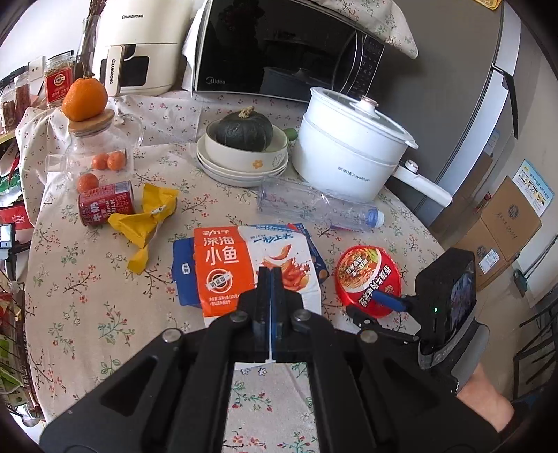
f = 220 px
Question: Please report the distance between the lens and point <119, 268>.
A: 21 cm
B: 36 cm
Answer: A: 21 cm

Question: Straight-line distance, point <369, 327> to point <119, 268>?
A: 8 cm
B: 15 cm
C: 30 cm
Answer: C: 30 cm

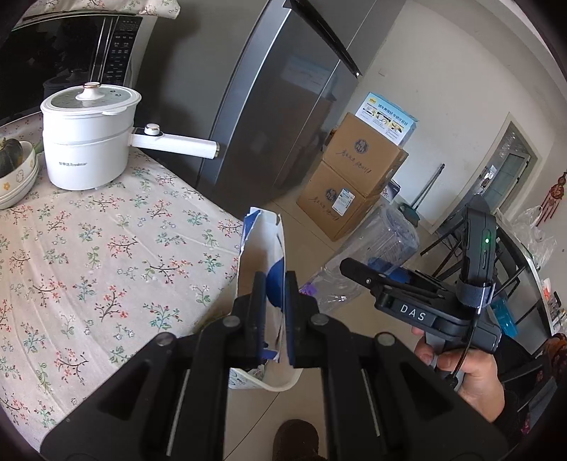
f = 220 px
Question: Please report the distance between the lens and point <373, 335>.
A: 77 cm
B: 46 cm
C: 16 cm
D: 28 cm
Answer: A: 77 cm

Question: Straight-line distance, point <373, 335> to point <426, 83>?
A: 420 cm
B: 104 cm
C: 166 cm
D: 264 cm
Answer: D: 264 cm

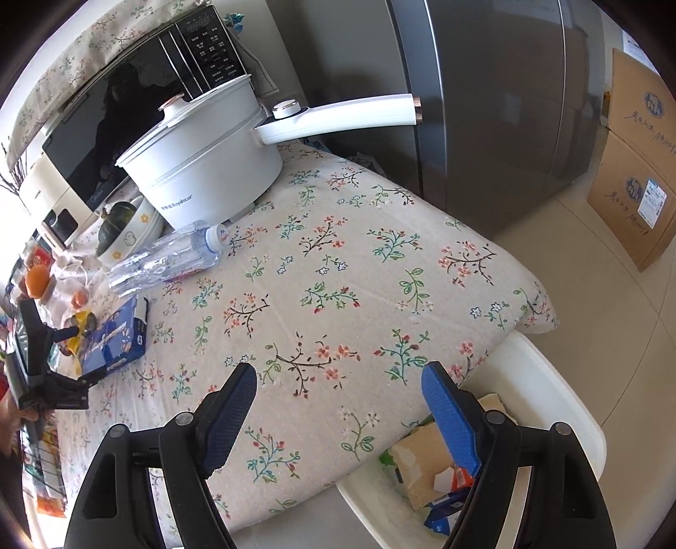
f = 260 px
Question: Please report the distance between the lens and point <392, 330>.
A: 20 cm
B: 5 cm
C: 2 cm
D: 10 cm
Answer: A: 20 cm

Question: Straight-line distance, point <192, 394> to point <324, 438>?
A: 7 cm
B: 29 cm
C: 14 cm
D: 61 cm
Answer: C: 14 cm

